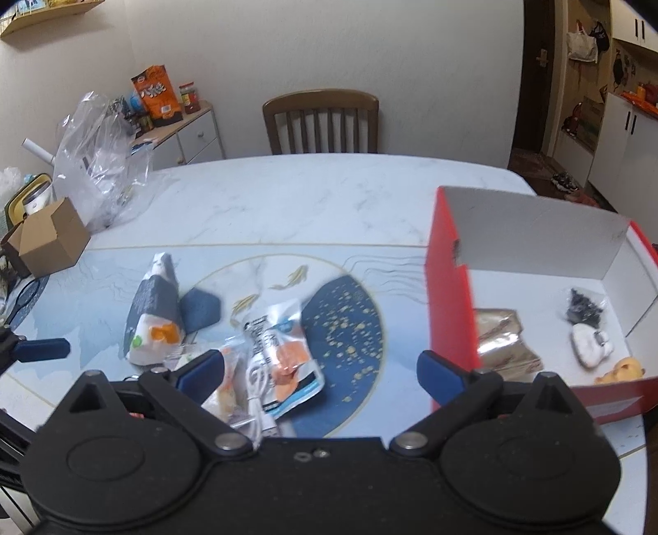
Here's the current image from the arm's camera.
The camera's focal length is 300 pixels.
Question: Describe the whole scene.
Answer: A white and blue marble-patterned table holds several packets, a white cable, a small cardboard box and a clear plastic bag, with a large red and white box on the right containing a few small items. Black gripper parts with blue pads are in the foreground. Behind the table are a wooden chair, a pale wall, a small cabinet with an orange bag on it, and a doorway area with white cupboards.

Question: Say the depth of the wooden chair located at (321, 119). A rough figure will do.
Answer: approximately 1.13 m

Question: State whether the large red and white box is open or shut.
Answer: Open

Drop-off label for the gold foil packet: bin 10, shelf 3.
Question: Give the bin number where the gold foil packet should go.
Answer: Bin 10

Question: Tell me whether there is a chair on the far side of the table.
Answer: Yes, there is.

